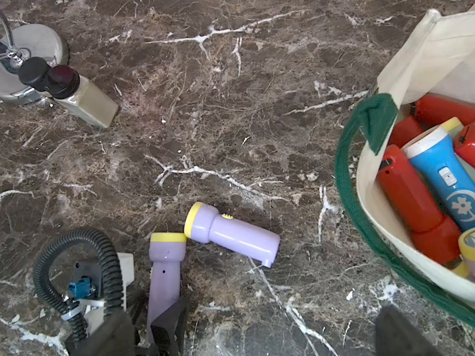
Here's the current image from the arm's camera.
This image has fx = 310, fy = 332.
Input: with the lilac flashlight at <210, 226> stationary, does the gripper need to move left to line up with it?
Output: yes
Input: Does the blue flashlight at <431, 155> fall outside a 20 centimeters radius around the gripper's fingertips?
Output: yes
Input: Up or down in the image: which way must the blue flashlight at <431, 155> move to reach the lilac flashlight at <210, 226>?
Output: down
